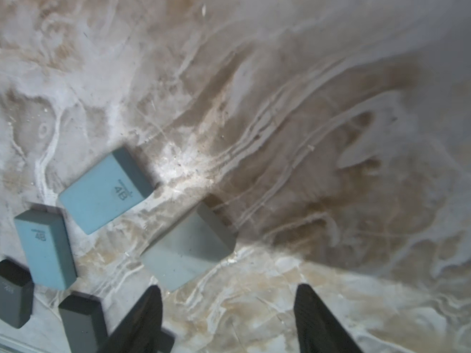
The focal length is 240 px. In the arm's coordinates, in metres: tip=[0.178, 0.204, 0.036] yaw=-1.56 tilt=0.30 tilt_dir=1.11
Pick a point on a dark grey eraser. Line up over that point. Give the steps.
Dark grey eraser: at (11, 280)
Going straight down, the gripper lands at: (244, 255)
Offset right in the image: about -0.151 m
Offset up in the image: about -0.042 m
Image right, in the arm's axes = (cos(yaw), sin(yaw)) = (cos(-1.56), sin(-1.56)) = (0.011, -1.000)
Image up, in the arm's axes = (-sin(yaw), cos(yaw)) = (1.000, 0.011)
Move = offset right * image right + offset up * image up = -0.151 * (0.011, -1.000) + (-0.042) * (1.000, 0.011) = (-0.044, 0.151) m
Target = tip + move = (0.178, 0.204) + (-0.044, 0.151) = (0.134, 0.355) m
Length of the move = sqrt((-0.044)^2 + 0.151^2) = 0.157 m
Lined up to begin with (within 0.02 m)? 0.157 >= 0.02, so no
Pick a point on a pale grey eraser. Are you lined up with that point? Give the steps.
Pale grey eraser: at (197, 243)
Going straight down, the gripper lands at: (244, 255)
Offset right in the image: about -0.019 m
Offset up in the image: about 0.010 m
Image right, in the arm's axes = (cos(yaw), sin(yaw)) = (cos(-1.56), sin(-1.56)) = (0.011, -1.000)
Image up, in the arm's axes = (-sin(yaw), cos(yaw)) = (1.000, 0.011)
Move = offset right * image right + offset up * image up = -0.019 * (0.011, -1.000) + 0.010 * (1.000, 0.011) = (0.010, 0.019) m
Target = tip + move = (0.178, 0.204) + (0.010, 0.019) = (0.188, 0.223) m
Length of the move = sqrt(0.010^2 + 0.019^2) = 0.021 m
Lined up (within 0.02 m)? 0.021 >= 0.02, so no
